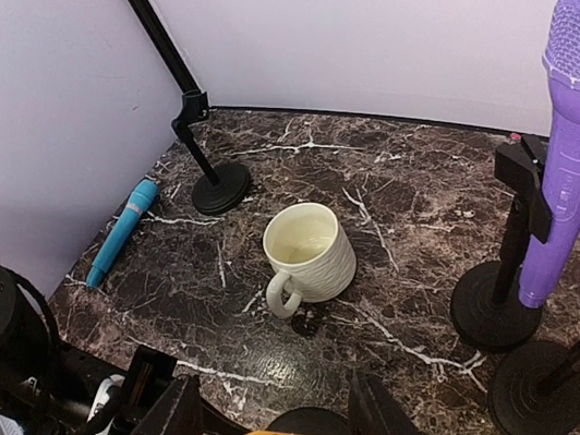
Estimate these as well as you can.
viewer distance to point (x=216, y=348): 18 inches.
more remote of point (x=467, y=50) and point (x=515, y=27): Point (x=467, y=50).
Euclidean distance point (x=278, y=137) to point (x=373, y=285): 14 inches.
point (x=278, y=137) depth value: 28 inches.
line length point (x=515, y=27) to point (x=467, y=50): 3 inches.
